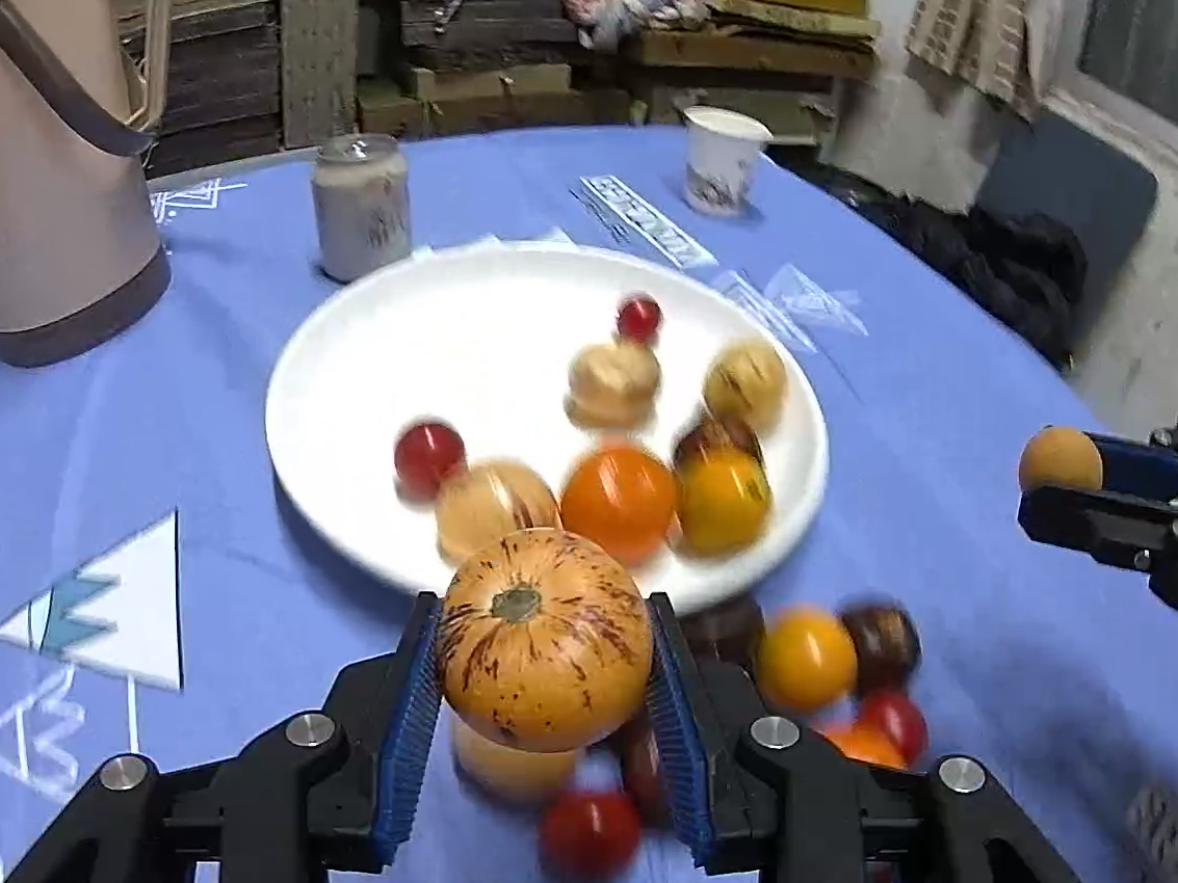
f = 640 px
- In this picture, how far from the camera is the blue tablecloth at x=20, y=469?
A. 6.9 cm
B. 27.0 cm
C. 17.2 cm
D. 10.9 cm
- B. 27.0 cm
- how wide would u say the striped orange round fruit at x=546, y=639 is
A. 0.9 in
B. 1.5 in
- B. 1.5 in
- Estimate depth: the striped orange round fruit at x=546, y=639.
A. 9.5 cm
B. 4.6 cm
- A. 9.5 cm
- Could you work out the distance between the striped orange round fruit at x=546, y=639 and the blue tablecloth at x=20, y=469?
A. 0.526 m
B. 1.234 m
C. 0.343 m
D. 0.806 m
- C. 0.343 m
